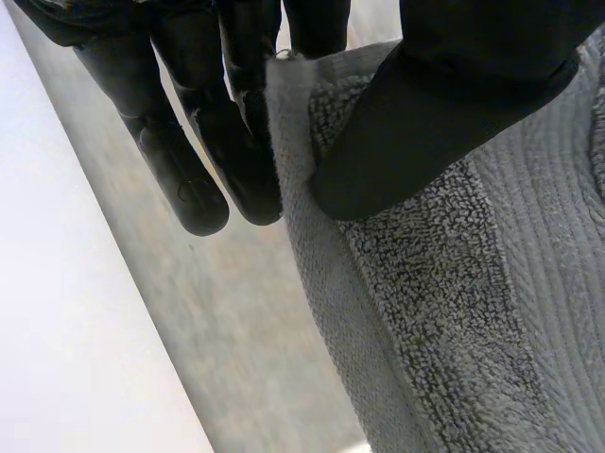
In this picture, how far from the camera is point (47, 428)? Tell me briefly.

It's about 566 mm away.

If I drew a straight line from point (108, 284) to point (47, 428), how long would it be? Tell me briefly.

The distance is about 232 mm.

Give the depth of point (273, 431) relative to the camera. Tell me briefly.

The depth is 684 mm.

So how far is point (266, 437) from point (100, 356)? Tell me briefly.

Around 328 mm.

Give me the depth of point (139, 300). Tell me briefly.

The camera is 673 mm from point (139, 300).

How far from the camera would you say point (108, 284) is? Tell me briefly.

About 651 mm.

